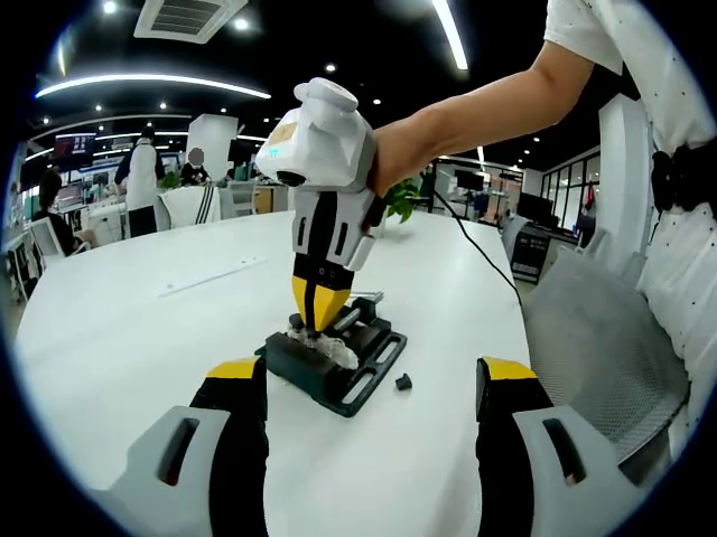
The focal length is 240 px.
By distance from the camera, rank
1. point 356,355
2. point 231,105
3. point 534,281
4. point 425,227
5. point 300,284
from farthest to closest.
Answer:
point 231,105
point 534,281
point 425,227
point 356,355
point 300,284

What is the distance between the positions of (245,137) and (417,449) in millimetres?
7008

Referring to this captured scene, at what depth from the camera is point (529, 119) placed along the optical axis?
0.164 meters

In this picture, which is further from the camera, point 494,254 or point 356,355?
point 494,254

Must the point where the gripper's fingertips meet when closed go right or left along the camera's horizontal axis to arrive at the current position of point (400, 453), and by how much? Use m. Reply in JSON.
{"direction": "right", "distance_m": 0.024}

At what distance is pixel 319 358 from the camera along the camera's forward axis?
0.203m

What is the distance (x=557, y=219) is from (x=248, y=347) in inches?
153.55

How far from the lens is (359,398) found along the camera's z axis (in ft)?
0.671

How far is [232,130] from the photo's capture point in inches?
181.77

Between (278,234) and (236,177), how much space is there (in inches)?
139.26

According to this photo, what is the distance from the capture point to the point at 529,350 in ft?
0.987

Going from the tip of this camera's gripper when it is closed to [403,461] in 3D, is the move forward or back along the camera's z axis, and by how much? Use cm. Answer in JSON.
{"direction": "forward", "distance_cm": 2.6}

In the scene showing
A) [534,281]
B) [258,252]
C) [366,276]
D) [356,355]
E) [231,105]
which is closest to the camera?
[356,355]

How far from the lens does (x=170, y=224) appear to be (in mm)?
769

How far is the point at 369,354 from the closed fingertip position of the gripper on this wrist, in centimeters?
15.8

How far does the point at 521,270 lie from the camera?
279.2 centimetres

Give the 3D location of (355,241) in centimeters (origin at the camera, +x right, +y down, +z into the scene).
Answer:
(-0.9, -1.5, 18.3)

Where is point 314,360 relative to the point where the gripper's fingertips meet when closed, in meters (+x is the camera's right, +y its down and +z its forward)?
(-0.053, 0.034, 0.084)

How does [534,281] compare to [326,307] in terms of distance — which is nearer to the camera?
[326,307]

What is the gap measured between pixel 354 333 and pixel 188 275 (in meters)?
0.403

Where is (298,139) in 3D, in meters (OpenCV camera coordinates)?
(-0.044, -0.077, 0.132)

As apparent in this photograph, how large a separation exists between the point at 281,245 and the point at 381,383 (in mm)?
561

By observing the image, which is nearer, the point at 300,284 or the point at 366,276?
the point at 300,284

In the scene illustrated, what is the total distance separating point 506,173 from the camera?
5.706 m

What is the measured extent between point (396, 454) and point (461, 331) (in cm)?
23.5

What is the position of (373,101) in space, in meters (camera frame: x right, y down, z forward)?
(0.126, -3.495, 4.360)

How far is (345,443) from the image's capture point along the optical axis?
0.157 meters
